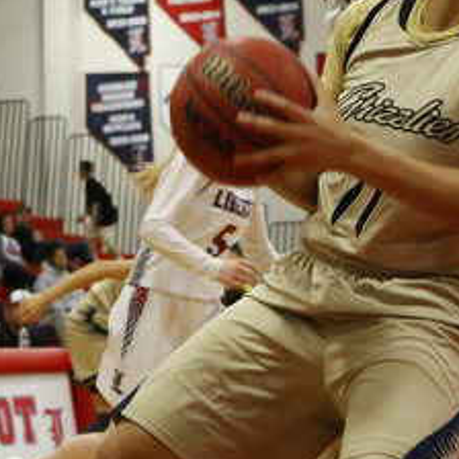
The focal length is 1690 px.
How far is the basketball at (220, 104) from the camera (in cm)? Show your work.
Edge pixels: (281, 44), (194, 168)
Actual size ≈ 24.3 cm
Size in the image = √((281 - 194)² + (168 - 44)²) = 151 px
Distance = focal length × actual size / size in the image = 1690 × 24.3 / 151 = 272.0 cm
